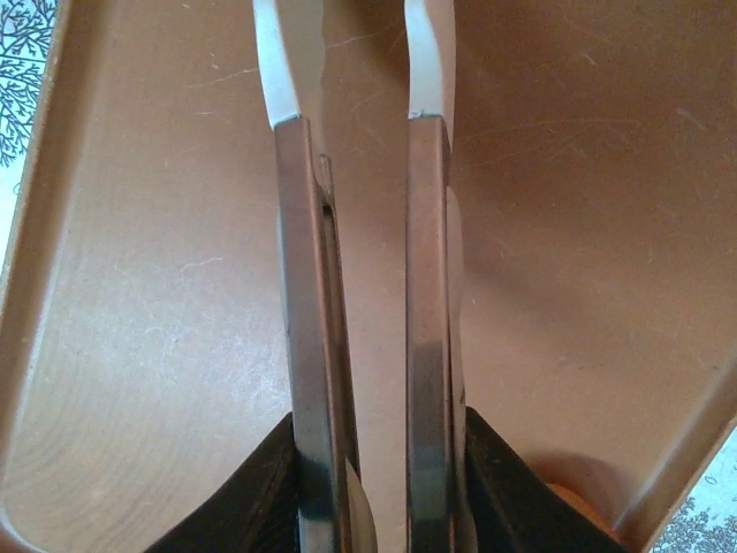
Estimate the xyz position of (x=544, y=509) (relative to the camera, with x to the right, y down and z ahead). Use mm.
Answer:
(22, 29, 56)

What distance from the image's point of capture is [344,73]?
139 mm

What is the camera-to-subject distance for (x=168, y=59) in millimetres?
135

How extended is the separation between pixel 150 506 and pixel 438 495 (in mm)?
155

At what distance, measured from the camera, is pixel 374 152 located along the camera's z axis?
5.79 inches

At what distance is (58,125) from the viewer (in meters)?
0.134

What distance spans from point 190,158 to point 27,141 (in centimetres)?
5.2

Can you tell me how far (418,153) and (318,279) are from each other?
31 millimetres

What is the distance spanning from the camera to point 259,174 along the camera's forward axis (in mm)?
146

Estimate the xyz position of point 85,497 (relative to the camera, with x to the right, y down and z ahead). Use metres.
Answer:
(-0.112, 0.085, 0.175)

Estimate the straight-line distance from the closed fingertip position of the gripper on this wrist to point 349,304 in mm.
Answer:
70

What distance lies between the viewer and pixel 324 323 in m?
0.083

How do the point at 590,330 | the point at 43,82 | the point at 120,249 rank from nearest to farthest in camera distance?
the point at 43,82 < the point at 120,249 < the point at 590,330

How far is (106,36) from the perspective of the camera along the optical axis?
5.17 inches

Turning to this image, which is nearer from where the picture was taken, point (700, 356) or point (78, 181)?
point (78, 181)

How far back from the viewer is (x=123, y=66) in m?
0.134

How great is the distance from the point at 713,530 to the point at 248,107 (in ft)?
0.907

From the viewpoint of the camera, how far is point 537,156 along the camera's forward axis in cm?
15.2

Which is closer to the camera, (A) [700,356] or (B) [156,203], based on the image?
(B) [156,203]

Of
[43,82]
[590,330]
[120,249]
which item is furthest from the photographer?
[590,330]

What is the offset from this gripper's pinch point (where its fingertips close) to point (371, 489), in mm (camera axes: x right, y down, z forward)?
(-2, 53, 88)

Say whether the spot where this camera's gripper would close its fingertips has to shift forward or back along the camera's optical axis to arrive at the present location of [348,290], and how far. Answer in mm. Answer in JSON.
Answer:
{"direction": "forward", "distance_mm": 64}

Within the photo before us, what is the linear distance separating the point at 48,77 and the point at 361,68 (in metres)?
0.090

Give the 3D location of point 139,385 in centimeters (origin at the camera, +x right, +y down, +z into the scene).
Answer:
(-8.4, 3.8, 16.3)

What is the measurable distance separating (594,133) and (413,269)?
0.109 meters

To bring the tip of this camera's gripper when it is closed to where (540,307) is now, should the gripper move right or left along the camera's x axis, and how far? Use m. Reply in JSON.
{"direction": "right", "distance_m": 0.062}

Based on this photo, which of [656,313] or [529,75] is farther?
[656,313]
